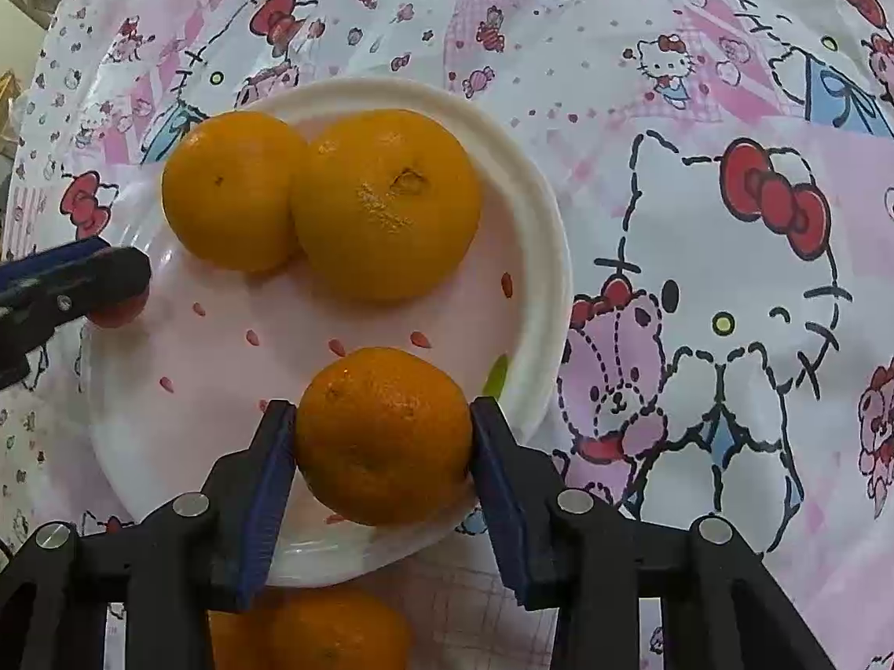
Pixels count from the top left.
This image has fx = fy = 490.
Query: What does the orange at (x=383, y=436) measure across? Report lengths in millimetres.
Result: About 40 mm.
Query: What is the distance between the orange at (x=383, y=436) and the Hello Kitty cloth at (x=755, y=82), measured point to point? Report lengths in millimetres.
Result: Around 183 mm.
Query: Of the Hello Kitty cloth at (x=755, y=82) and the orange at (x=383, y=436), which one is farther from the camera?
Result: I think the Hello Kitty cloth.
